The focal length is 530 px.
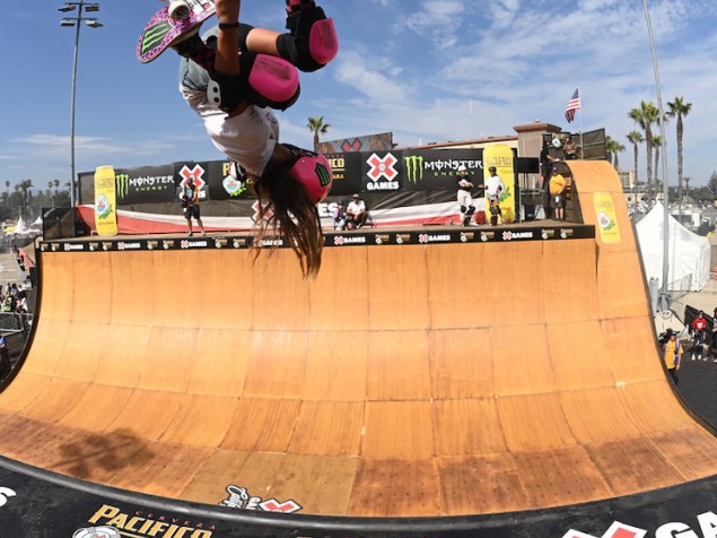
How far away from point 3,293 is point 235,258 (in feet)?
66.0

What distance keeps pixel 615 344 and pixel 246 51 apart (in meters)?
10.3

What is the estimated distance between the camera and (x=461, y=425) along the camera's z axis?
9.89 m

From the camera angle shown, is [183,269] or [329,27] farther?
[183,269]

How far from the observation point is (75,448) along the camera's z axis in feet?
33.8

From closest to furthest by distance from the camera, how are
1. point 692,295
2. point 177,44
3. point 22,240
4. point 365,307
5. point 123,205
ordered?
point 177,44
point 365,307
point 123,205
point 692,295
point 22,240

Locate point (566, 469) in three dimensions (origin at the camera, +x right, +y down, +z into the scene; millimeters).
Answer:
(3335, 3182, 8701)

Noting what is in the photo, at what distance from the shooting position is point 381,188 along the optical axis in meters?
17.8

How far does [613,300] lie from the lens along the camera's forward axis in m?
11.7

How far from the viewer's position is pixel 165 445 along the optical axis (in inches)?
400

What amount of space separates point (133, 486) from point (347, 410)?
376 cm

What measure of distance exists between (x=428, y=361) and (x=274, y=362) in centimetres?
318

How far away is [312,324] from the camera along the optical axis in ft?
38.2

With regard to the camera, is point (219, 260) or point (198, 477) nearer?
point (198, 477)

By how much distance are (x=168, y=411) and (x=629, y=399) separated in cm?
910

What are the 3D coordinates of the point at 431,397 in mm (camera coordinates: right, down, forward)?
(1421, 2429, 10401)

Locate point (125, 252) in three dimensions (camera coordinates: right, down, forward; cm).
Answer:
(-586, -45, 1368)

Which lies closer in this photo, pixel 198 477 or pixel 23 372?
pixel 198 477

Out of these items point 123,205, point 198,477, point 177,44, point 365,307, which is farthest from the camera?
point 123,205

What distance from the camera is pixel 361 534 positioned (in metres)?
4.49

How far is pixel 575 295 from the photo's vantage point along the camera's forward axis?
11.5 m

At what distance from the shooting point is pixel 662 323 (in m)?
20.3

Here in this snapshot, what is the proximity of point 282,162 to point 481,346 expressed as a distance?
790 centimetres
